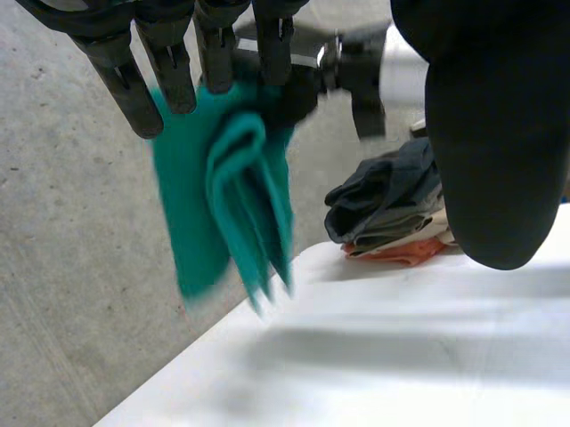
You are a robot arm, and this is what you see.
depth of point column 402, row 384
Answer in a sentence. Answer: Point column 402, row 384 lies at roughly 0.378 m from the camera.
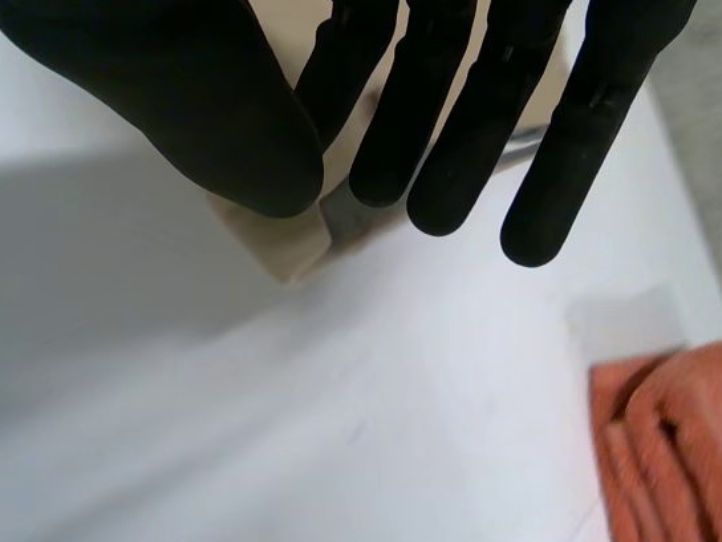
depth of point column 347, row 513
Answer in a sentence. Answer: Point column 347, row 513 lies at roughly 0.226 m from the camera.
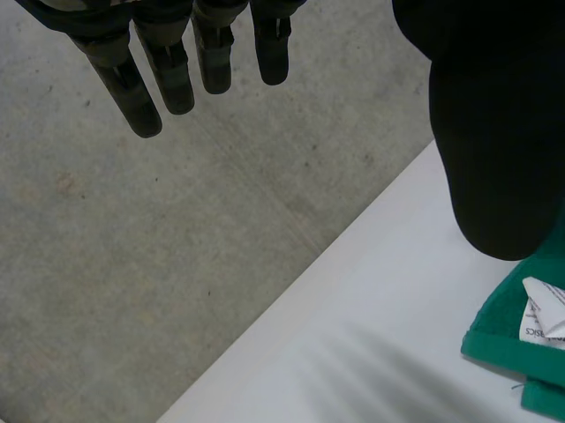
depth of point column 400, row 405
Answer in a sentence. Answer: Point column 400, row 405 lies at roughly 0.277 m from the camera.
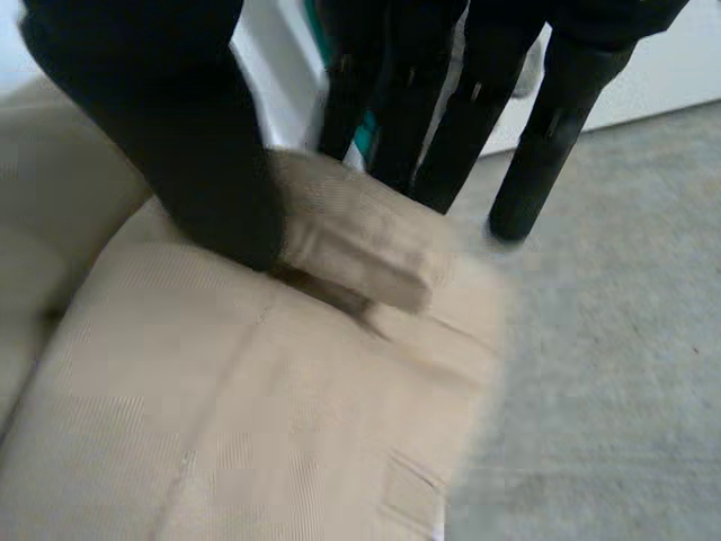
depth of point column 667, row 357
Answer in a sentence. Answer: Point column 667, row 357 lies at roughly 0.552 m from the camera.
